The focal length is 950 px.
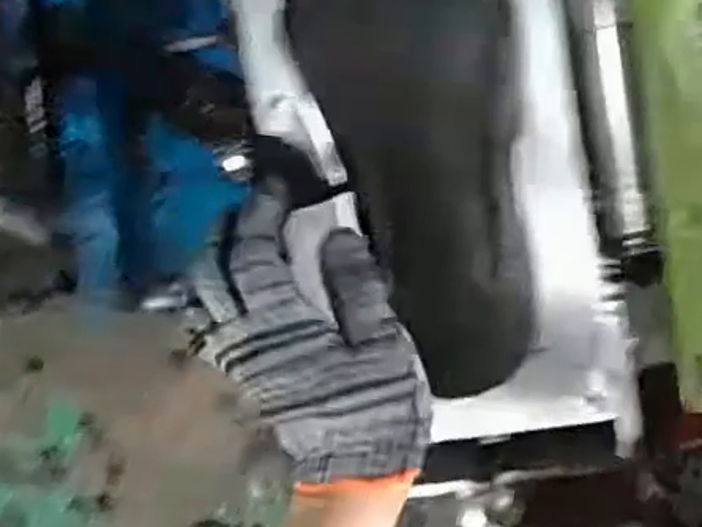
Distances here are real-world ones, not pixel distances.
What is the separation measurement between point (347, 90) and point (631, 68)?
157mm

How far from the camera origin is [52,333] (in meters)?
1.557

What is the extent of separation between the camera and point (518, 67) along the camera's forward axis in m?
0.498

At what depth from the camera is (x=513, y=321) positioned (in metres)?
0.534

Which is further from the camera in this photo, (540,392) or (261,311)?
(540,392)

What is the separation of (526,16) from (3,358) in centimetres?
120.9

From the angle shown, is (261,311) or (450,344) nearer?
(261,311)

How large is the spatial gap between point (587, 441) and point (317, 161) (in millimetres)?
238

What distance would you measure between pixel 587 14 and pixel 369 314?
7.66 inches

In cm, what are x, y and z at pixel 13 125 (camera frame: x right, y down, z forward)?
(-25.3, -10.8, 78.2)

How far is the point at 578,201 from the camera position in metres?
0.510

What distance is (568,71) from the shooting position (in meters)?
0.492

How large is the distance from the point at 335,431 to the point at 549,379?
0.130m

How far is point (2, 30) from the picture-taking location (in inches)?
28.77

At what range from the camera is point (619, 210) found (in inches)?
19.77

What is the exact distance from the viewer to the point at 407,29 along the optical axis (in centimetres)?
51.5

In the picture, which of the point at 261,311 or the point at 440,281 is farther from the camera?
the point at 440,281

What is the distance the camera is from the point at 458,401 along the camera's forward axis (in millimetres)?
543

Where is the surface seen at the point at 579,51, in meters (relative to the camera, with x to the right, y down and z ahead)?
(0.122, -0.113, 0.490)

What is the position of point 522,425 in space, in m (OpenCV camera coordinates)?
(0.099, 0.092, 0.539)

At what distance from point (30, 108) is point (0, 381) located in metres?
0.864
